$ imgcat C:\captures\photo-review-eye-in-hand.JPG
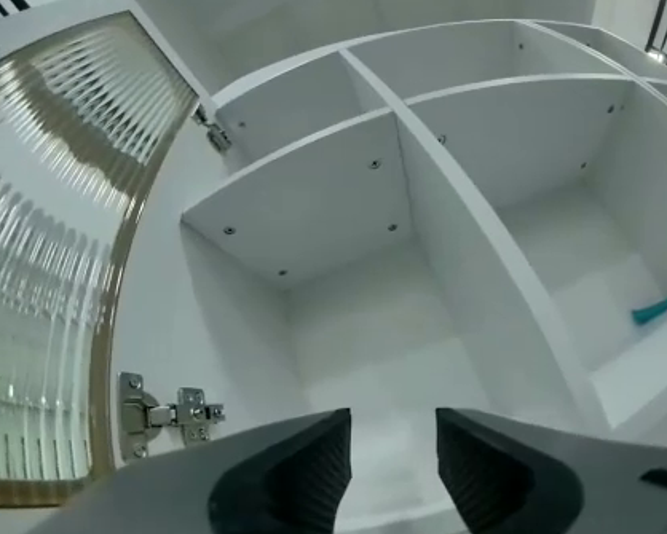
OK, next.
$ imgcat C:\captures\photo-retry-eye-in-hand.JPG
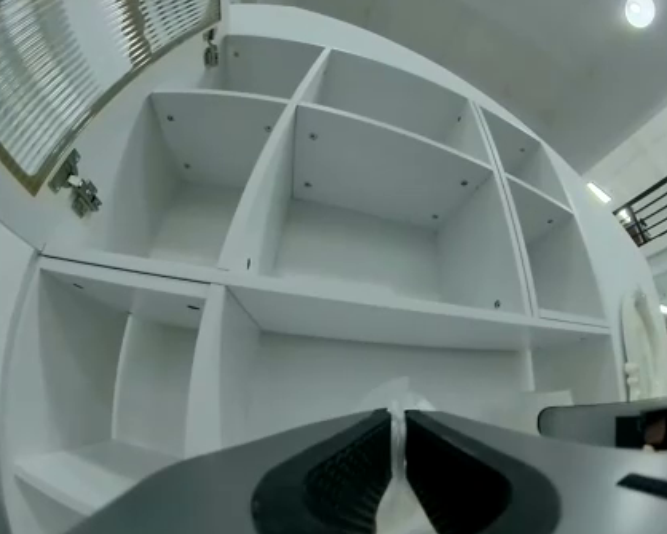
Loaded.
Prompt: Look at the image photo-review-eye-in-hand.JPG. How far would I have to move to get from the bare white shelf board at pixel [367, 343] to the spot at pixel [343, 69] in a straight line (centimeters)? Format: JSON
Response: {"answer_cm": 53.0}

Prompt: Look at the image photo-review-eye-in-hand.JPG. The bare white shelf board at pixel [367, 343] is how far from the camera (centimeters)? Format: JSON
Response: {"answer_cm": 36.6}

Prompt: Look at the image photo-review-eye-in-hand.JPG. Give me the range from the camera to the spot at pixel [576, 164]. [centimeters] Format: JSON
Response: {"answer_cm": 28.8}

